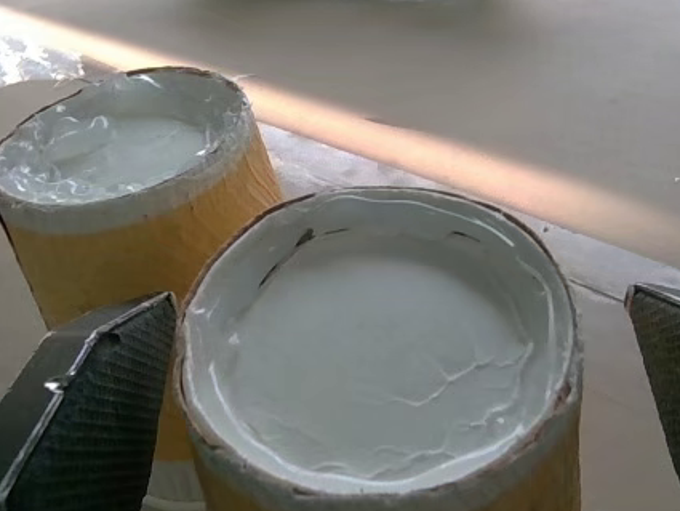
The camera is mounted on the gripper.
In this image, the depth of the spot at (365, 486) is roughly seven centimetres.
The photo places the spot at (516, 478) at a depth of seven centimetres.
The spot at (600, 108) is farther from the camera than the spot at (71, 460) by nineteen centimetres.
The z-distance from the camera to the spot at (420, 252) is nine centimetres.
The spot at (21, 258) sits twelve centimetres from the camera.
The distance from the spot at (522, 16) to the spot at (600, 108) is eleven centimetres.
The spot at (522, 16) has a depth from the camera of thirty-four centimetres.
